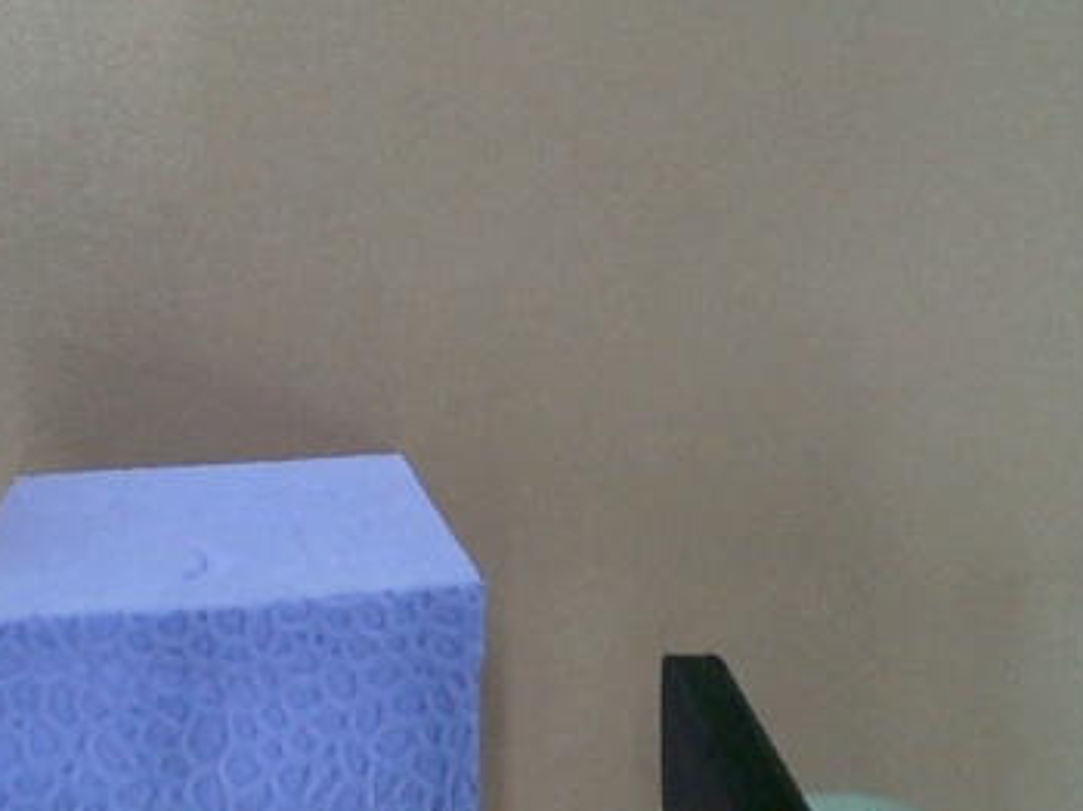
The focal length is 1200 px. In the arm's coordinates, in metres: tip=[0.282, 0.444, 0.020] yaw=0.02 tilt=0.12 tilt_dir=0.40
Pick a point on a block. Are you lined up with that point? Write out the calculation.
Block: at (205, 670)
Spot straight below the gripper: (308, 679)
Gap right in the image ≈ -0.013 m
Gap up in the image ≈ 0.017 m
Image right, in the arm's axes = (cos(yaw), sin(yaw)) = (cos(0.02), sin(0.02)) = (1.000, 0.020)
Image up, in the arm's axes = (-sin(yaw), cos(yaw)) = (-0.020, 1.000)
Move = gap right × image right + gap up × image up = -0.013 × (1.000, 0.020) + 0.017 × (-0.020, 1.000) = (-0.013, 0.017) m
New position = tip + move = (0.282, 0.444) + (-0.013, 0.017) = (0.269, 0.461) m
Length of the move = √((-0.013)² + 0.017²) = 0.021 m
Lined up (within 0.02 m)? 0.021 ≥ 0.02, so no
